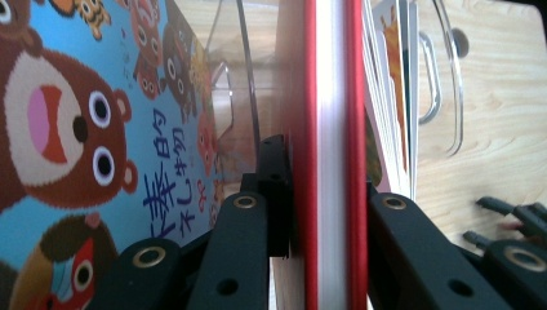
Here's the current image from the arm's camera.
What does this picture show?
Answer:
A black robot gripper is around a red-edged book with a pale spine, next to a blue children's book with cartoon animals and a clear plastic holder on a light wooden surface.
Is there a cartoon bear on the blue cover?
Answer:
Yes, there is.
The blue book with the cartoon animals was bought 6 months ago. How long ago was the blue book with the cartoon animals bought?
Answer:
6 months ago
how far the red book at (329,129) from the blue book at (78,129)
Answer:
around 0.071 m
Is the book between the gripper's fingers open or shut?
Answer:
It is shut.
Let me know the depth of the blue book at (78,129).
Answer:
around 0.080 m
